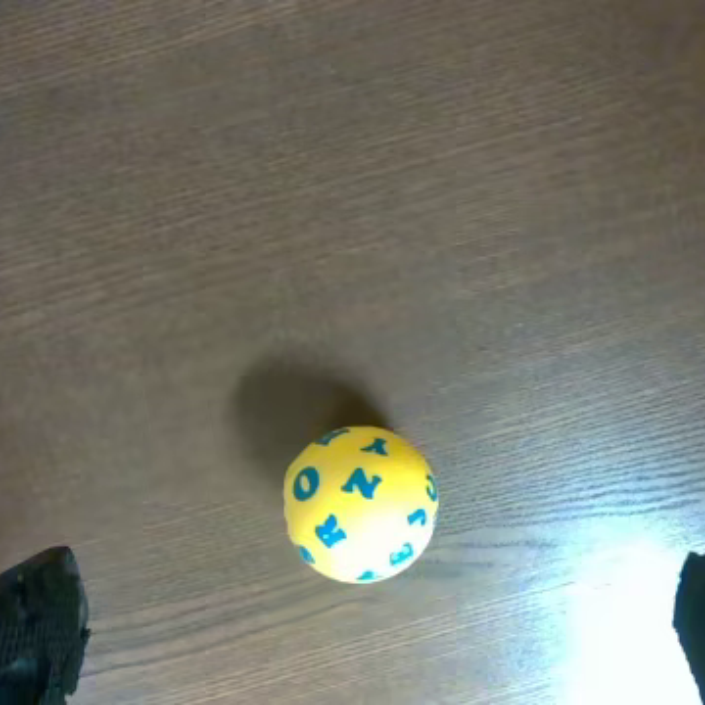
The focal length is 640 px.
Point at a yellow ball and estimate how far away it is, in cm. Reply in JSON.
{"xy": [361, 486], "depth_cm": 24.7}
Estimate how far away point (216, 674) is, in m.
0.316
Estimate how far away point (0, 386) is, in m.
0.291
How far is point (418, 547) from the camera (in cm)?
25.8
